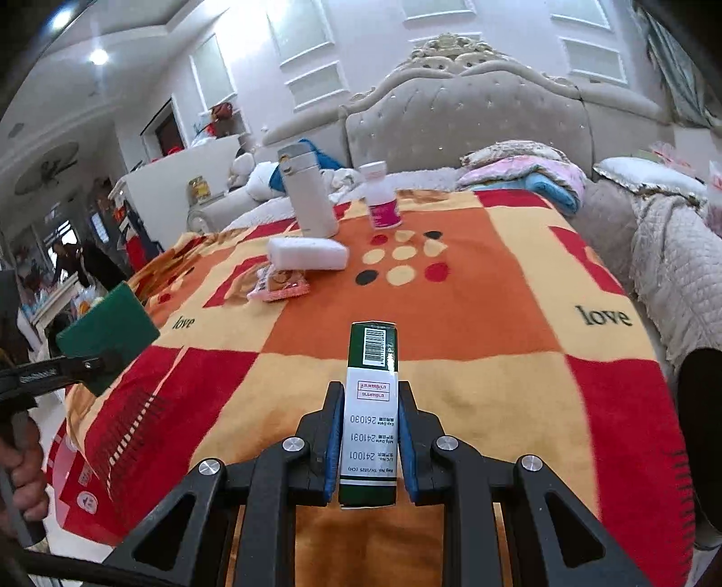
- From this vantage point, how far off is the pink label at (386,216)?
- It's roughly 40.8 cm from the lens.
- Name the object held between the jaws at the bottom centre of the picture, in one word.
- Box
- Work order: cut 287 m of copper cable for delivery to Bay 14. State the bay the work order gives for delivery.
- Bay 14
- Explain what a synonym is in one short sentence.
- A synonym is a word that means the same or nearly the same as another word.
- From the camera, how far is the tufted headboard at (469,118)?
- Around 109.6 cm.
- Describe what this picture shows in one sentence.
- A gripper holds a small green and white box in front of a bed covered with a colourful patchwork-patterned blanket, with a few bottles and other items lying on it.
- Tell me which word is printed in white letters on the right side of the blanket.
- The letters are dark; they say "love".
